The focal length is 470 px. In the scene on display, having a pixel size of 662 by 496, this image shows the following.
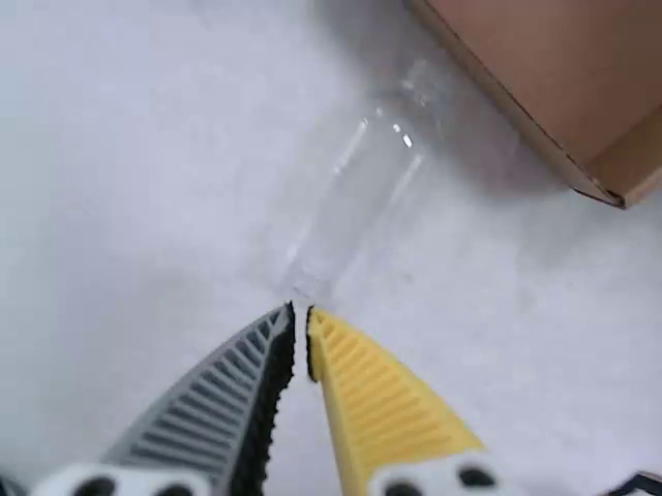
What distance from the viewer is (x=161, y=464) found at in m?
0.079

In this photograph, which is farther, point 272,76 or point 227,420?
point 272,76

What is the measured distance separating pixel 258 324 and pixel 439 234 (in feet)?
0.418

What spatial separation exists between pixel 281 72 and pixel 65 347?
0.629 ft

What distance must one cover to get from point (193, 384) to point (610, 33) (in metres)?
0.208

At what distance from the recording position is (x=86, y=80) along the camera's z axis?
22.0 cm

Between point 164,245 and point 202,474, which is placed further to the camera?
point 164,245

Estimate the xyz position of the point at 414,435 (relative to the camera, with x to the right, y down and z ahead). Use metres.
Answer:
(0.016, 0.035, 0.089)

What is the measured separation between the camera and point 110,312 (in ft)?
0.832

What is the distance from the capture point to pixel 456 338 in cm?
23.4

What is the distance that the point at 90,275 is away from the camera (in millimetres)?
249

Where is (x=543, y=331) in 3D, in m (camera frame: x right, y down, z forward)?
(0.103, 0.040, 0.228)

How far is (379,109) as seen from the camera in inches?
8.25

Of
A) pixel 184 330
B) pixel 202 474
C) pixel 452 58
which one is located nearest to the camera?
pixel 202 474

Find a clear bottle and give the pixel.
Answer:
(352, 196)

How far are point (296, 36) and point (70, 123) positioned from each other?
11.7cm

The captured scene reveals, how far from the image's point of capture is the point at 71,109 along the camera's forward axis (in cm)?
22.5

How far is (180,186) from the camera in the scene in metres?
0.230
